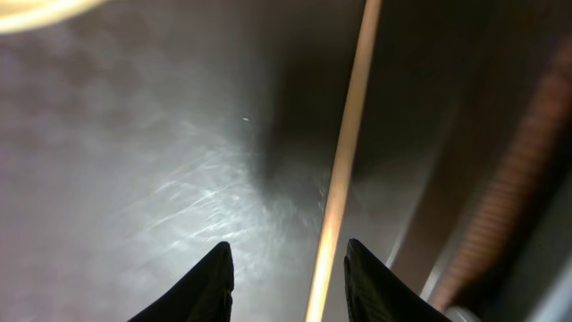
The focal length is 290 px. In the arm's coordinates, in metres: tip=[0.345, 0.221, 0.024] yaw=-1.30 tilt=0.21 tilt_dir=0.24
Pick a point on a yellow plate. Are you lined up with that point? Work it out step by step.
Yellow plate: pixel (27, 14)
Going straight down, the gripper lands at: (282, 223)
Error right in the image ~ -0.090 m
Error up in the image ~ 0.082 m
Image right, in the arm's axes = (cos(yaw), sin(yaw)) = (cos(-1.30), sin(-1.30)) = (0.267, -0.964)
Image up, in the arm's axes = (-sin(yaw), cos(yaw)) = (0.964, 0.267)
Move = error right * image right + error up * image up = -0.090 * (0.267, -0.964) + 0.082 * (0.964, 0.267) = (0.055, 0.109) m
New position = tip + move = (0.345, 0.221) + (0.055, 0.109) = (0.400, 0.330) m
Distance to move = sqrt(0.055**2 + 0.109**2) = 0.122 m
Lined up (within 0.02 m)? 0.122 >= 0.02, so no
